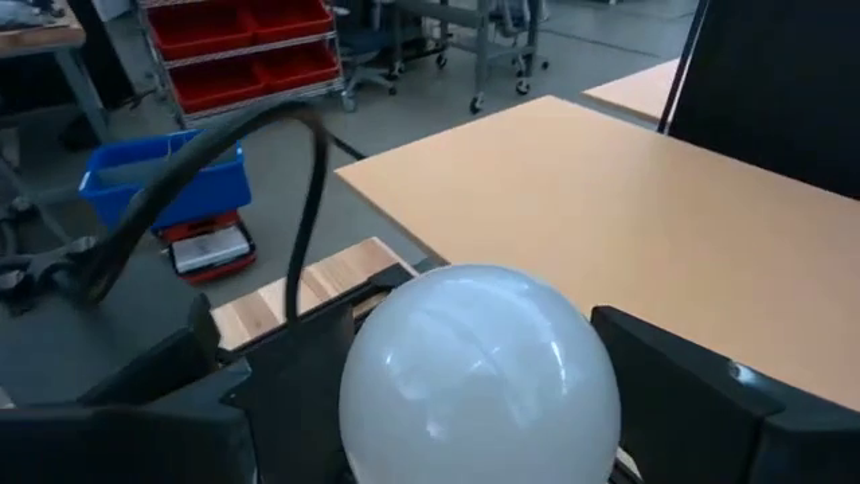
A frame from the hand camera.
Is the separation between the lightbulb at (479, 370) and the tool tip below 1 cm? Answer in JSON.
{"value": false}
